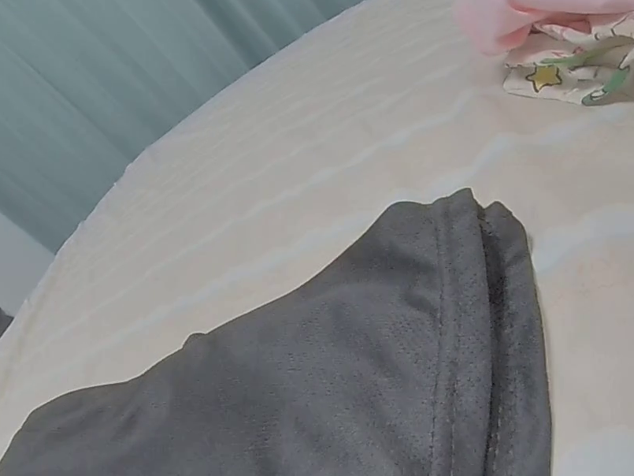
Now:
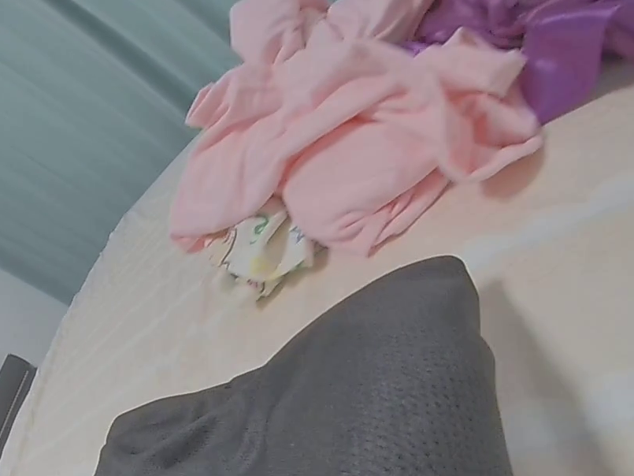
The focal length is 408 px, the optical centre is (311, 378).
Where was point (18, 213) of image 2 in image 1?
[19, 141]
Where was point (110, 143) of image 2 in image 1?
[141, 74]
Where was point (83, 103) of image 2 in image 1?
[121, 24]
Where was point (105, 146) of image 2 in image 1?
[134, 76]
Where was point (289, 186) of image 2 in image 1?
out of view
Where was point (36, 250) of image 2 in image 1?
[30, 186]
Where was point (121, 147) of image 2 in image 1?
[152, 80]
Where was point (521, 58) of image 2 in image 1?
out of view
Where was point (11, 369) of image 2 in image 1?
out of view
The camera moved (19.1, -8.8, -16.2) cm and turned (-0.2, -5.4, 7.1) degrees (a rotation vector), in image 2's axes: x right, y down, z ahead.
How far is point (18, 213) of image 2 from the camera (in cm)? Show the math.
In image 1: (19, 141)
Lens distortion: too large to triangulate
Depth by eye ≈ 183.0 cm
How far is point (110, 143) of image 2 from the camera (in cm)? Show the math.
In image 1: (141, 74)
Lens distortion: too large to triangulate
Depth by eye ≈ 150.6 cm
